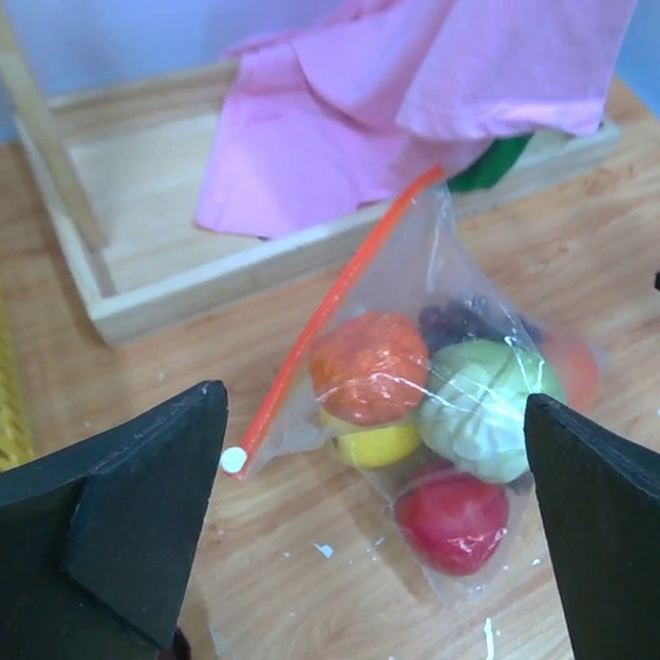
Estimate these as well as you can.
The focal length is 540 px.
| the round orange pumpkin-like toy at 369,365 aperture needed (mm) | 76 |
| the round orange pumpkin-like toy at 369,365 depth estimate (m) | 0.33 |
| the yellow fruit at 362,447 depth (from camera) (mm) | 367 |
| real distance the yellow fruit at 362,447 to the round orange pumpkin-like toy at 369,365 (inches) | 3 |
